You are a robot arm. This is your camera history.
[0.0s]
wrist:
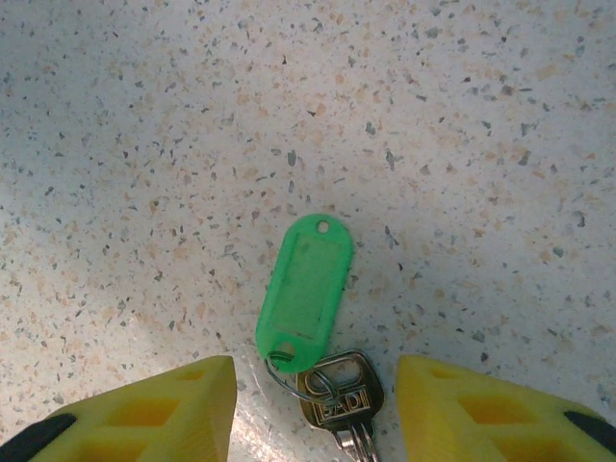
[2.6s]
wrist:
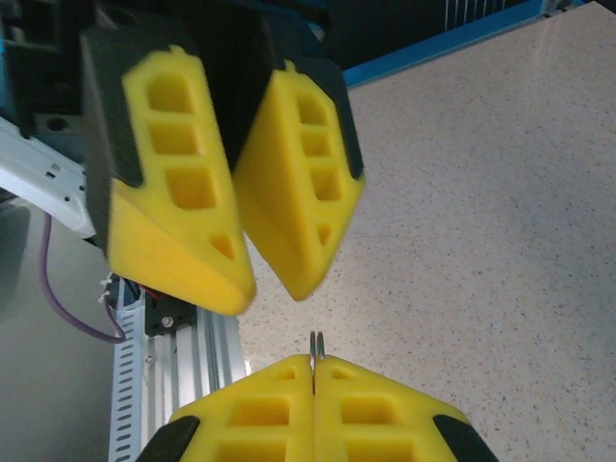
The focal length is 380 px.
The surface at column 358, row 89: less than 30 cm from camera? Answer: No
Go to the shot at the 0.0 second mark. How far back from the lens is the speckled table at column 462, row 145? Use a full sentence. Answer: The speckled table at column 462, row 145 has a depth from the camera of 11.1 cm.
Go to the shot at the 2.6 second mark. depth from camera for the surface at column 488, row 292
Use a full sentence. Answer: Along the camera's viewing axis, the surface at column 488, row 292 is 42.1 cm out.
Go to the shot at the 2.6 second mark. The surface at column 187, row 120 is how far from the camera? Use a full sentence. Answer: The surface at column 187, row 120 is at a depth of 8.7 cm.
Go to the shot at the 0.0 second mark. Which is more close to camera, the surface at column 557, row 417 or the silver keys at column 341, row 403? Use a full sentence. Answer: Between the surface at column 557, row 417 and the silver keys at column 341, row 403, the one that comes first in depth is the surface at column 557, row 417.
